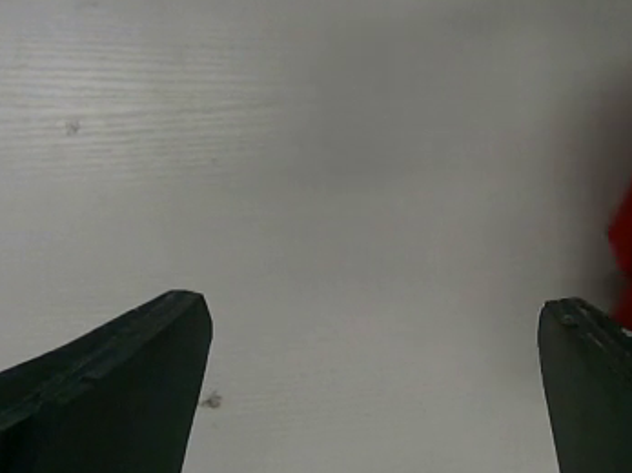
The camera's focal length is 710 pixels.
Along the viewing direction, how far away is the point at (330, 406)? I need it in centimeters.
Approx. 39.5 cm
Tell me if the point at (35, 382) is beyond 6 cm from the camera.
Yep
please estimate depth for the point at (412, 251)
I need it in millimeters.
Approx. 409 mm
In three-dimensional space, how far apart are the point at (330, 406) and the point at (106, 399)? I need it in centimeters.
Approx. 30.2 cm
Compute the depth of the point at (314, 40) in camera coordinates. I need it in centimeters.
Approx. 41.4 cm
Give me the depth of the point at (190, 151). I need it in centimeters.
Approx. 40.0 cm
